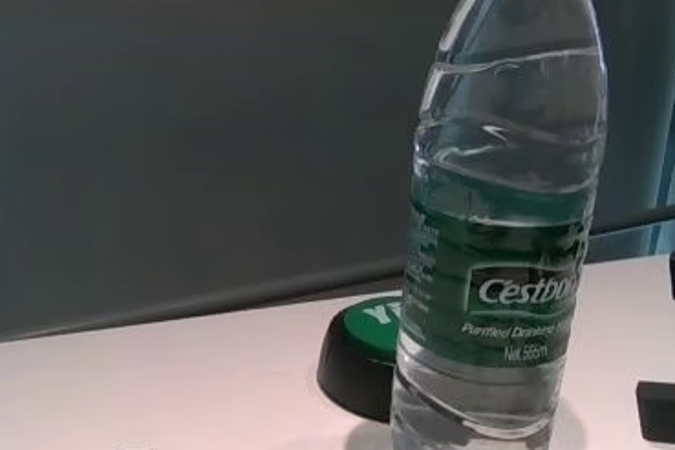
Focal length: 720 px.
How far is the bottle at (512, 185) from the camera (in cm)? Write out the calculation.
Real size ≈ 6.1 cm
Edge pixels: (412, 168), (594, 199)
Size in pixels = √((594 − 412)² + (199 − 168)²) = 185 px
Distance from the camera = focal length × real size ÷ size in pixels = 720 × 6.1 ÷ 185 = 23.7 cm
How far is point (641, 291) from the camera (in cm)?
48.4
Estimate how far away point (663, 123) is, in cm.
118.9
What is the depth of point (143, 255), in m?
0.885
